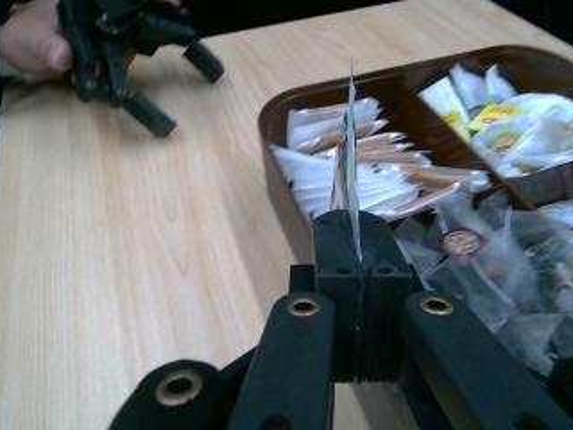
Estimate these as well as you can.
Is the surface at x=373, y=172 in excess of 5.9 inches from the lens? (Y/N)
Y
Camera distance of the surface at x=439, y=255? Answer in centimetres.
19.3 centimetres
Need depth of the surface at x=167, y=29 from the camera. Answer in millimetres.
362 millimetres
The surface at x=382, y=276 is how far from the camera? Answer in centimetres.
7.6 centimetres
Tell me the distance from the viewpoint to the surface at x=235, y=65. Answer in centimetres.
42.6 centimetres
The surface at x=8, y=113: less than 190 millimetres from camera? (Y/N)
N
